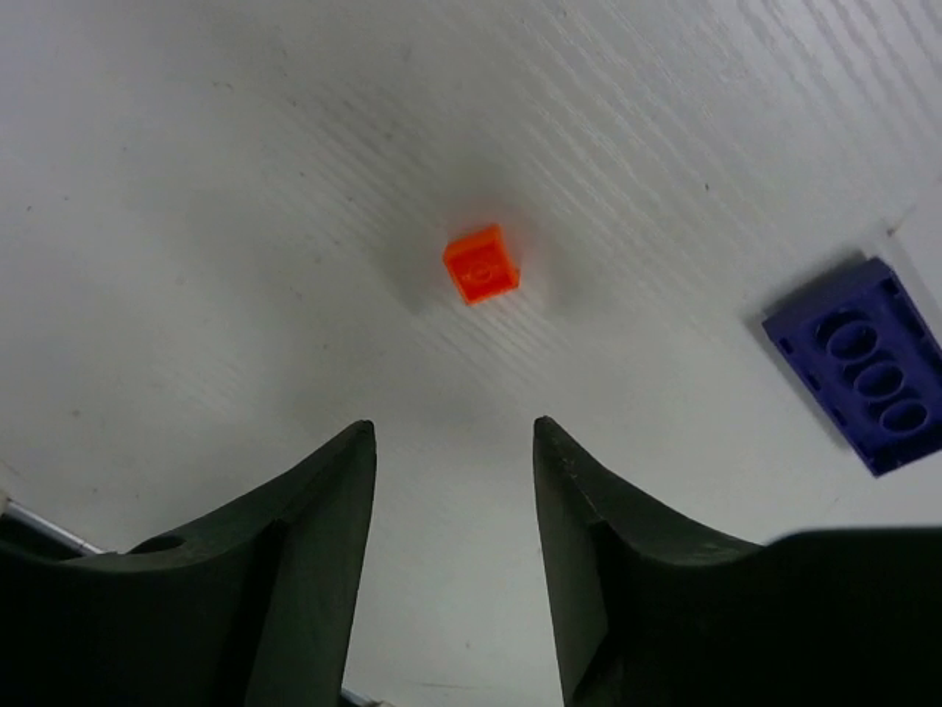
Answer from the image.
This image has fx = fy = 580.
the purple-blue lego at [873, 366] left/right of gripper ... right
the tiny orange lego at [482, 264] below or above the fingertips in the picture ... above
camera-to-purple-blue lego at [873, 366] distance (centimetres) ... 15.4
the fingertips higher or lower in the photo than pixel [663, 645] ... higher
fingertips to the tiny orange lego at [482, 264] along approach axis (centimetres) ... 3.8
